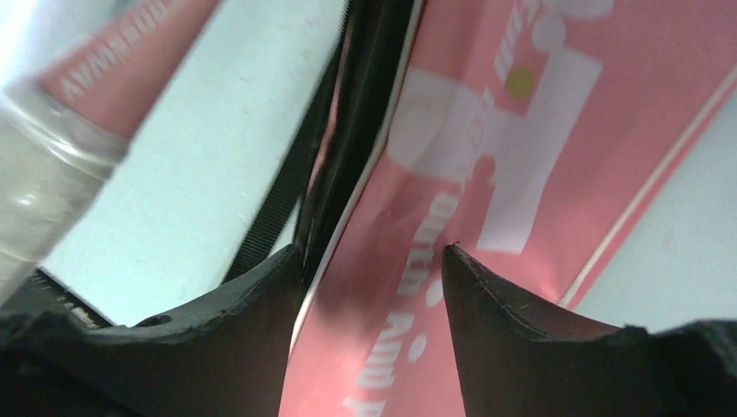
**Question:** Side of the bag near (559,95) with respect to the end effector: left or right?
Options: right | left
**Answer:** right

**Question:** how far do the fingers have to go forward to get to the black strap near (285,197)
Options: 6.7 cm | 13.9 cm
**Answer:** 6.7 cm

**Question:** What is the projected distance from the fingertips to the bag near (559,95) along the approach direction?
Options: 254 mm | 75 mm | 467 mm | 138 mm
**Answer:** 75 mm

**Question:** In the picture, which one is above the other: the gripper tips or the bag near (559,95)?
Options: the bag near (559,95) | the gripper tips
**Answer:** the bag near (559,95)

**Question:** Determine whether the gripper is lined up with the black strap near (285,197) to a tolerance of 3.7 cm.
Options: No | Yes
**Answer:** No

